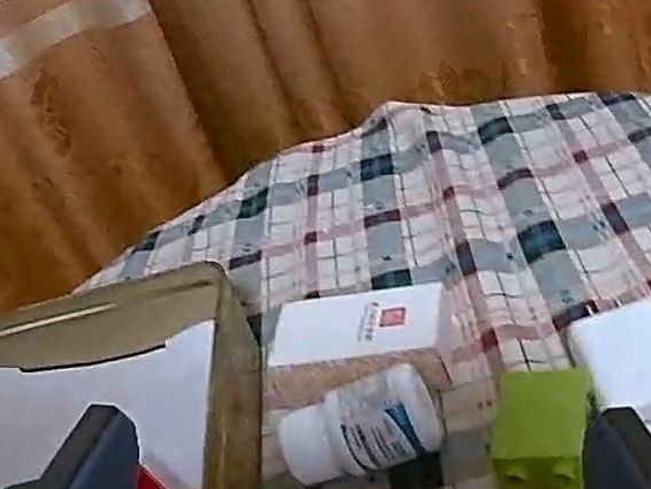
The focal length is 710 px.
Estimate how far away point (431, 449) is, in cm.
25.0
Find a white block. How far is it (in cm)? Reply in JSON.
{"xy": [638, 361], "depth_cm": 24.0}
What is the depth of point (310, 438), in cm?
25.7
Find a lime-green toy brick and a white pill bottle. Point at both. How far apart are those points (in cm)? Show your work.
Lime-green toy brick: pixel (540, 436), depth ≈ 22.0 cm
White pill bottle: pixel (368, 424), depth ≈ 24.8 cm
Difference across the image ≈ 5.6 cm
Depth difference = 24.8 − 22.0 = 2.8 cm
Total distance = √(difference across the image² + depth difference²) = √(5.6² + 2.8²) = 6.3 cm
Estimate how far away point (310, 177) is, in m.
0.452
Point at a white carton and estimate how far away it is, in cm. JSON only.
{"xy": [362, 326], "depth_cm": 30.2}
